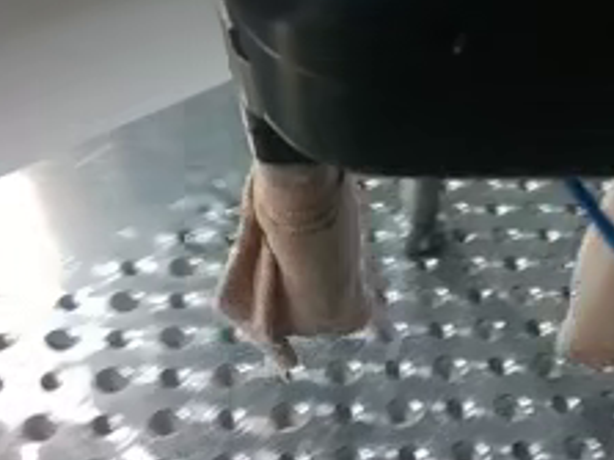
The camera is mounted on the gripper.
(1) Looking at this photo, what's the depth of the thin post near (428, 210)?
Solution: about 25.0 centimetres
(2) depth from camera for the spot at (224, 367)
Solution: about 21.8 centimetres
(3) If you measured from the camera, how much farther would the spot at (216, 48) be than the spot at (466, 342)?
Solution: about 13.5 centimetres
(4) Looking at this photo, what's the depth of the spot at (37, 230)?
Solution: about 26.1 centimetres
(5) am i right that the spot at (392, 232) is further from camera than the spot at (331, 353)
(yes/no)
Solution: yes
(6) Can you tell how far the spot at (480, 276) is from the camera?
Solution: about 24.7 centimetres
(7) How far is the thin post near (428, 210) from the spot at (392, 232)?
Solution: about 1.7 centimetres
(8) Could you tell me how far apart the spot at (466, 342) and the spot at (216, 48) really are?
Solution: about 19.0 centimetres
